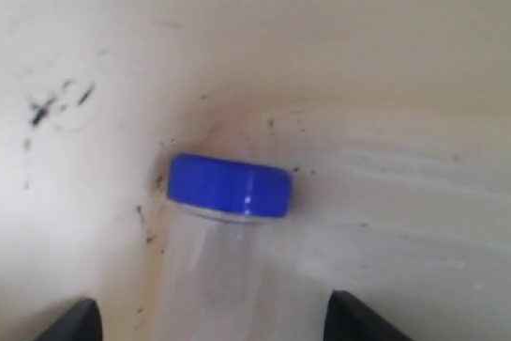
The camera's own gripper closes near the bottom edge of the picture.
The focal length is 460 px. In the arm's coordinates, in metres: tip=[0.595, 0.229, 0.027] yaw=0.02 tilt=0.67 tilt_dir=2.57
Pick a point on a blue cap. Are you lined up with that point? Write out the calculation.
Blue cap: pixel (205, 182)
Spot straight below the gripper: (216, 325)
Offset right in the image ≈ 0.008 m (measured in the arm's xy plane; from this camera angle, the point appears left of the landing spot)
Offset up in the image ≈ 0.037 m
Image right, in the arm's axes = (cos(yaw), sin(yaw)) = (cos(0.02), sin(0.02)) = (1.000, 0.020)
Image up, in the arm's axes = (-sin(yaw), cos(yaw)) = (-0.020, 1.000)
Move = offset right * image right + offset up * image up = 0.008 * (1.000, 0.020) + 0.037 * (-0.020, 1.000) = (0.007, 0.037) m
Target = tip + move = (0.595, 0.229) + (0.007, 0.037) = (0.602, 0.266) m
Length of the move = sqrt(0.007^2 + 0.037^2) = 0.038 m
Lined up (within 0.02 m)? 0.038 >= 0.02, so no
